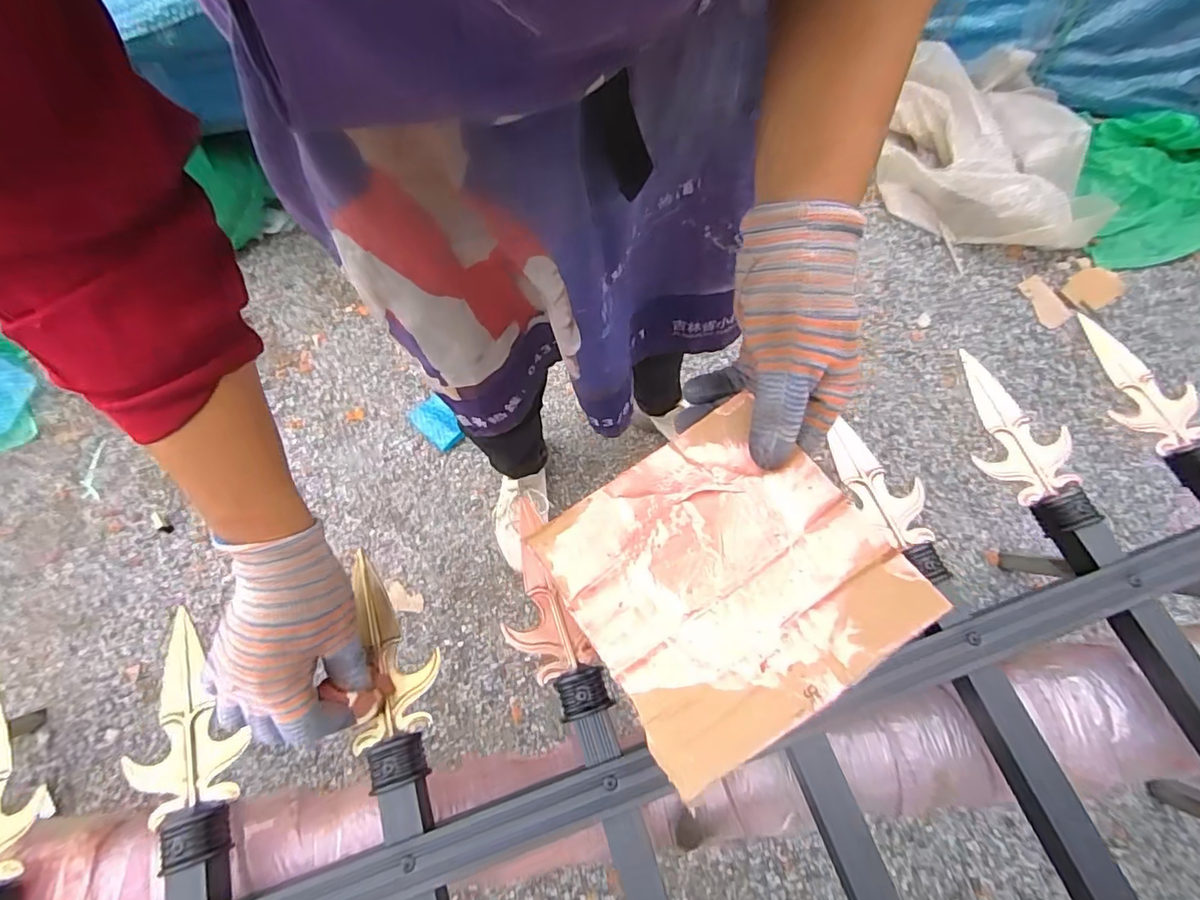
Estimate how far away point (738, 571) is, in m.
0.289
